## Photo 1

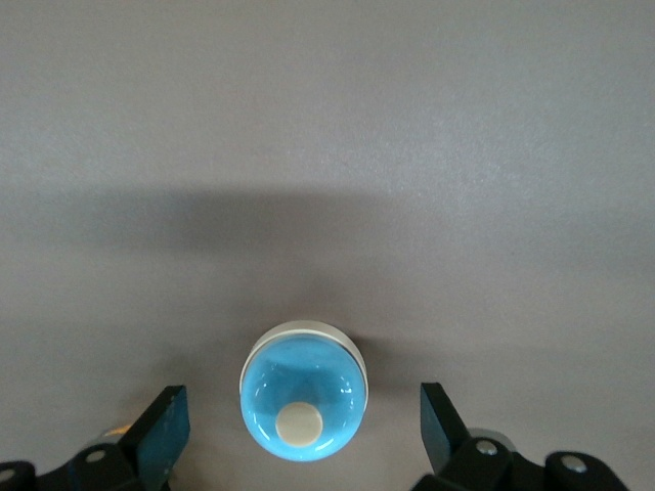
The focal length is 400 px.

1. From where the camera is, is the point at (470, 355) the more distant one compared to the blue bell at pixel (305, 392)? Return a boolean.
true
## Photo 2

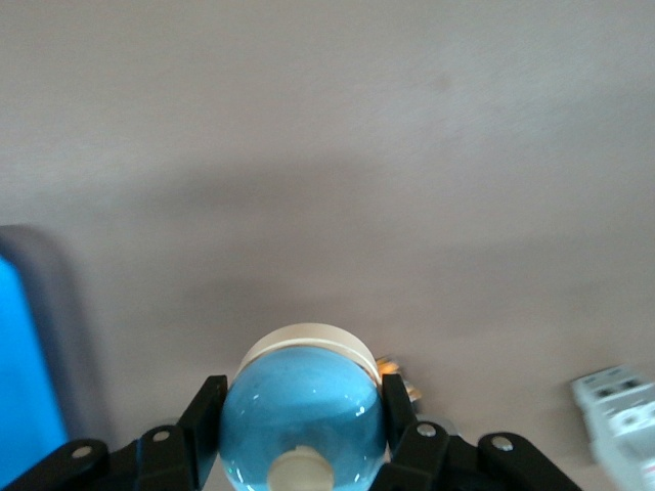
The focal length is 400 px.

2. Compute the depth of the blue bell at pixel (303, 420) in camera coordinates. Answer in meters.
0.119 m
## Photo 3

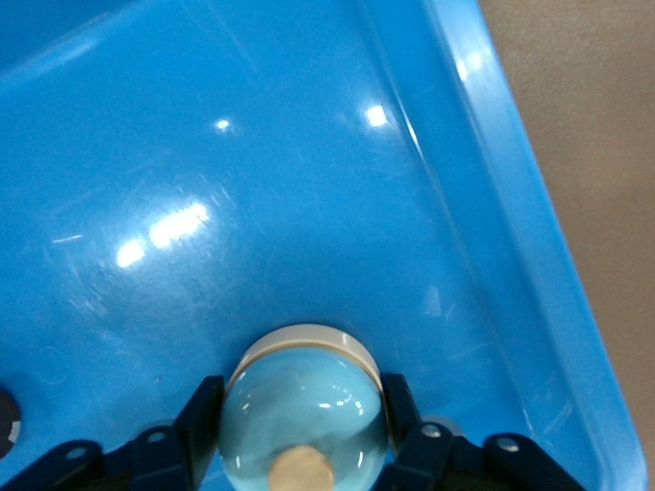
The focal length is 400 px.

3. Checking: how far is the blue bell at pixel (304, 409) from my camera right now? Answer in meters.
0.122 m
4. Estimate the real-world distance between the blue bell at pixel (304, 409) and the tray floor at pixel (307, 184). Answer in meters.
0.077 m
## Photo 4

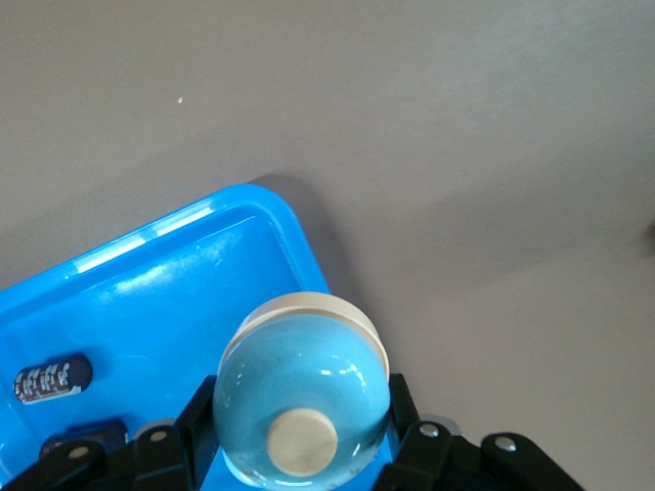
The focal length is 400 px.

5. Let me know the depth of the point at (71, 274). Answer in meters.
0.271 m
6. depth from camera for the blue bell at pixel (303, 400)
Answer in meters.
0.114 m
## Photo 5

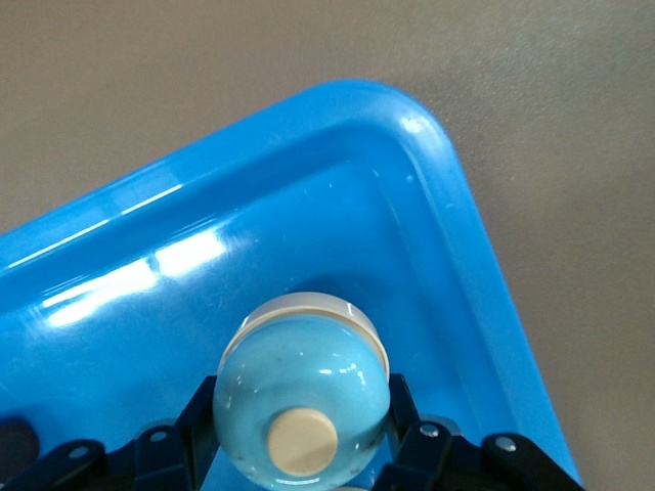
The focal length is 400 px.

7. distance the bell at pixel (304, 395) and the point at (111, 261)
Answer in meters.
0.106 m
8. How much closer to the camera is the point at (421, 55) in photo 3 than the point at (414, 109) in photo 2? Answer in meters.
0.126 m
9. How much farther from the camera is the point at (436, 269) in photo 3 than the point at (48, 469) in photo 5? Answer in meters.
0.050 m
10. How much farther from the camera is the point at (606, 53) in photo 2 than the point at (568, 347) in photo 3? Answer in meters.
0.115 m
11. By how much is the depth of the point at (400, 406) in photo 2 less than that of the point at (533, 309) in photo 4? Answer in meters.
0.149 m
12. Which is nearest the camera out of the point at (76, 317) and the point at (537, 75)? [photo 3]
the point at (537, 75)
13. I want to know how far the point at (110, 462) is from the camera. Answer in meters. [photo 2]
0.107 m
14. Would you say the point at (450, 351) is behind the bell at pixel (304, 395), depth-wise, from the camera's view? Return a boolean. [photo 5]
true
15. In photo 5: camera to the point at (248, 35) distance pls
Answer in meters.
0.156 m
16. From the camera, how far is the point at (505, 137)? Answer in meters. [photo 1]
0.184 m
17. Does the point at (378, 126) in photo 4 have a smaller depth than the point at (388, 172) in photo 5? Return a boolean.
false
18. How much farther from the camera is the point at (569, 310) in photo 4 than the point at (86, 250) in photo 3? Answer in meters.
0.120 m
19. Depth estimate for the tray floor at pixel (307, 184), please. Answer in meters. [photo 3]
0.146 m
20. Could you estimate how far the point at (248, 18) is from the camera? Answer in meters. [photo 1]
0.182 m
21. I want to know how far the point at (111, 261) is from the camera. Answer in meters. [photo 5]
0.167 m
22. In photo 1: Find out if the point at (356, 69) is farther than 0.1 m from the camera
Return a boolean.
true
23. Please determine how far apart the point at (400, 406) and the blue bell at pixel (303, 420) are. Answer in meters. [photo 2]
0.033 m
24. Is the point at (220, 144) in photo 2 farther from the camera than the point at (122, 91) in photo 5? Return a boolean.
true
